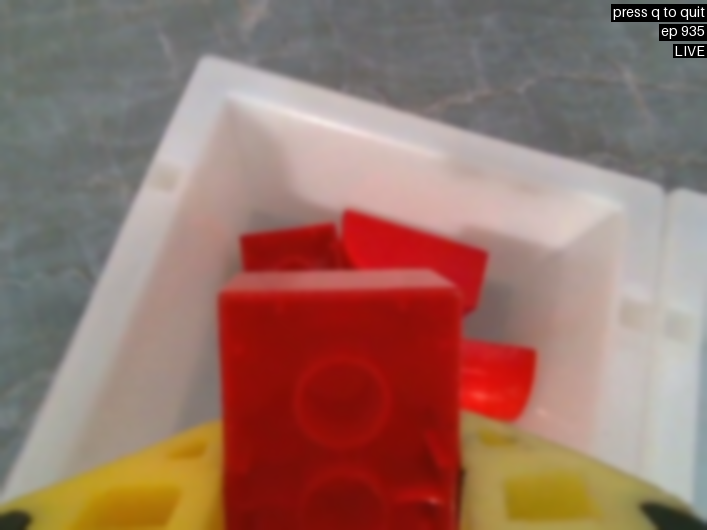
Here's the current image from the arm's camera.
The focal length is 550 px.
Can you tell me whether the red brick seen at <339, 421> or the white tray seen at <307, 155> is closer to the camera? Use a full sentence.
Comparing the red brick seen at <339, 421> with the white tray seen at <307, 155>, the nearer to the camera is the red brick.
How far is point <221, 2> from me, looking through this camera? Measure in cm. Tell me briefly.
The range from the camera to point <221, 2> is 23.4cm.
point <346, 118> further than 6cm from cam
Yes.
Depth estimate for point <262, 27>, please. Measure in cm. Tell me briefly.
The distance between the lens and point <262, 27> is 23.2cm.
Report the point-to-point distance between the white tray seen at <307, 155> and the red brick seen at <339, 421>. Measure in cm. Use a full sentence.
A string stretched from the white tray seen at <307, 155> to the red brick seen at <339, 421> would measure 9.4cm.
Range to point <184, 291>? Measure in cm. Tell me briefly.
In camera coordinates, point <184, 291> has a depth of 14.6cm.
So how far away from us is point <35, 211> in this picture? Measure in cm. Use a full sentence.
From where the picture was taken, point <35, 211> is about 20.1cm away.
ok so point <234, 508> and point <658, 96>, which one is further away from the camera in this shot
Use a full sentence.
Depth comparison of point <234, 508> and point <658, 96>: the farther is point <658, 96>.
